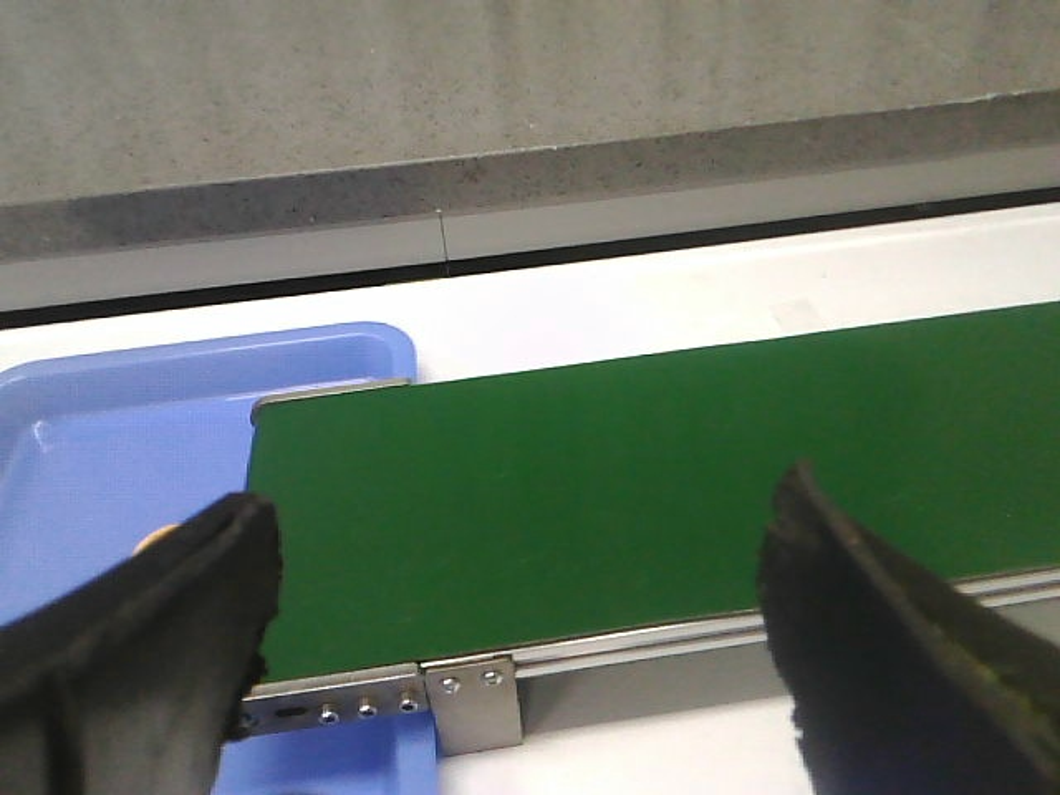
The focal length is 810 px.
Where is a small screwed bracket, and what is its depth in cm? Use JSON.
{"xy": [472, 696], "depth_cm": 31.3}
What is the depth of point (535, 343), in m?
0.53
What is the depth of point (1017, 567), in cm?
31.8
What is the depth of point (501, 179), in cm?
54.1
